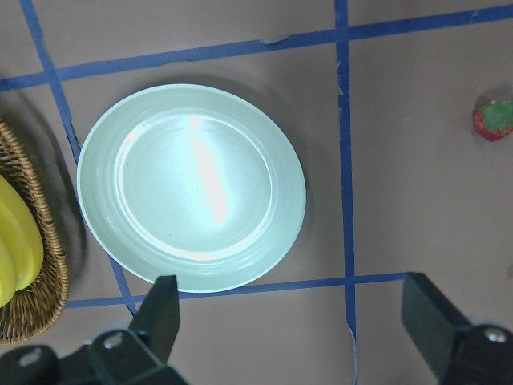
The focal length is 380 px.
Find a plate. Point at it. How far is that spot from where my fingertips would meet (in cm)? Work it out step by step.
Where the fingertips would meet: pixel (289, 282), depth ≈ 15.9 cm
Plate: pixel (97, 208), depth ≈ 33.7 cm
Forward = object depth − fingertip depth = 33.7 − 15.9 = 17.8 cm
Right of the fingertips ≈ -16.0 cm
Down from the fingertips ≈ -2.3 cm
Total distance = √(forward² + right² + down²) = √(17.8² + (-16.0)² + (-2.3)²) = 24.0 cm
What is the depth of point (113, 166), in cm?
32.9
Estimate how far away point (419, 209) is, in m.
0.351
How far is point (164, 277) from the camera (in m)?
0.138
